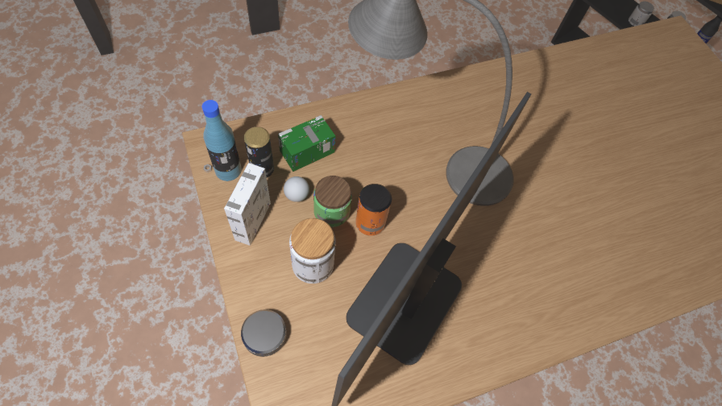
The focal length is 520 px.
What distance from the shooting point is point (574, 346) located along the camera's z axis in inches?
41.36

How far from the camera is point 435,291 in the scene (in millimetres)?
1073

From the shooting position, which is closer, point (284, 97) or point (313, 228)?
point (313, 228)

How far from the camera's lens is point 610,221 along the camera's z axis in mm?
1195

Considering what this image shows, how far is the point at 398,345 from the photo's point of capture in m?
1.01

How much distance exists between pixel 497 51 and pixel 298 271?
6.937ft

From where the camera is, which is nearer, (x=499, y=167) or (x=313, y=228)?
(x=313, y=228)

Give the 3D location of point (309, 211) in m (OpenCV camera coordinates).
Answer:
(-0.116, 0.019, 1.148)

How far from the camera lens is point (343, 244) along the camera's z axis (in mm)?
1117

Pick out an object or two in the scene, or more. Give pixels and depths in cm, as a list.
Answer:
- monitor [390, 271]: 108.5 cm
- box [248, 204]: 99.1 cm
- can [259, 149]: 107.0 cm
- bottle [220, 143]: 104.3 cm

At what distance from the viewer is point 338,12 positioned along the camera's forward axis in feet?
9.09

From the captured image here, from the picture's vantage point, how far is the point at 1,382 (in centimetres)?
179.5

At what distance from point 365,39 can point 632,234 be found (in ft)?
2.51

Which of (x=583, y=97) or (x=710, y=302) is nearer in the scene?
(x=710, y=302)

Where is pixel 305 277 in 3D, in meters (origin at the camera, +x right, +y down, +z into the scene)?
(-0.111, 0.150, 1.037)

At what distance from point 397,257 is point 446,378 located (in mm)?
261

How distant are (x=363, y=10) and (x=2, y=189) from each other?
6.407 feet

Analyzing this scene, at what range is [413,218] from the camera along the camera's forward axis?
116.0 cm
